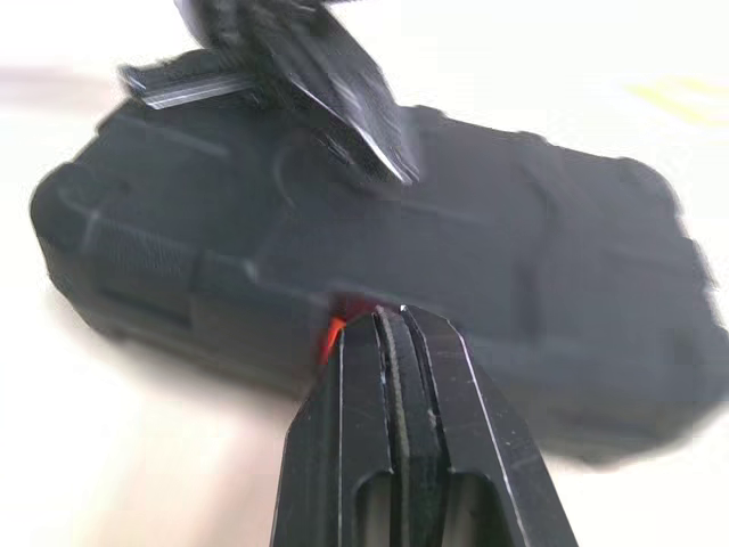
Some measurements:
The z-distance from the camera to point (624, 384) is 13 cm.
Depth comparison of point (394, 279) and point (621, 268): the farther is point (621, 268).
The distance from the camera to point (72, 219) comes out to 14 cm.
From the viewpoint of this photo, point (51, 272) is 15 cm away.
The z-distance from the camera to point (156, 152) is 16 cm.
The direct distance between point (624, 384) and point (72, 219) works out to 17 cm.
The estimated distance from point (51, 272) to point (394, 279) is 11 cm.
